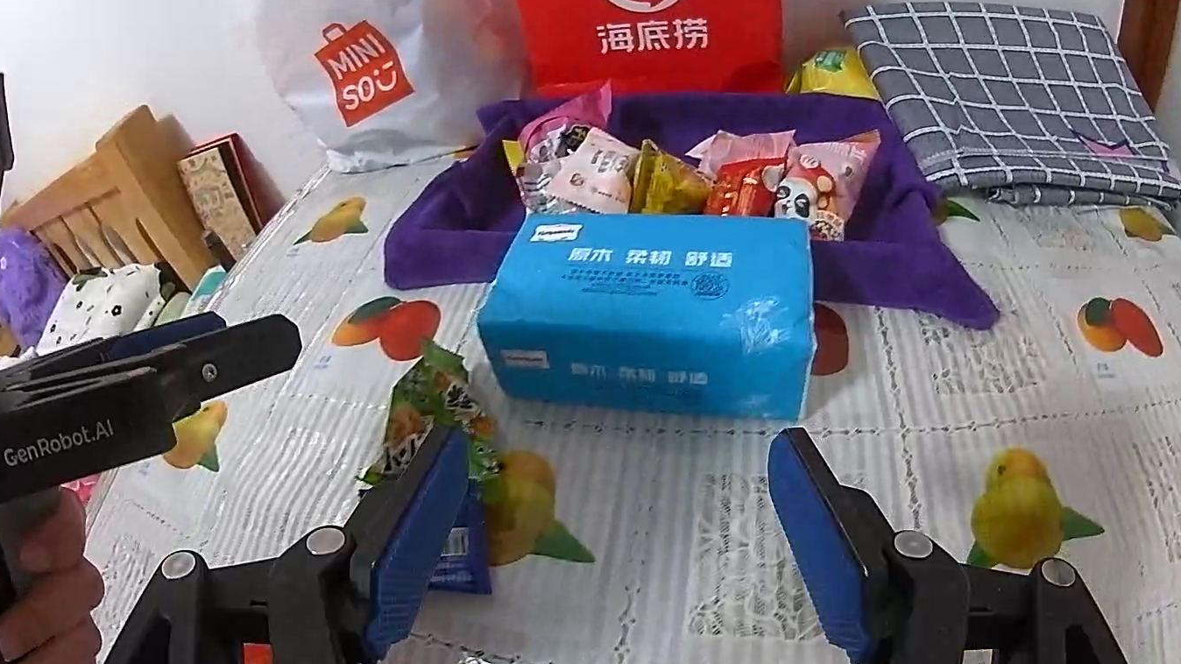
* **the blue tissue pack at (x=608, y=310) span across (centimeters):** 9.9
* **depth of the grey checked cloth (centimeters):** 36.8
* **the blue tissue pack at (x=608, y=310) distance from lens (centimeters):** 23.7
* **max dimension of the blue tissue pack at (x=608, y=310) (centimeters):** 15.1
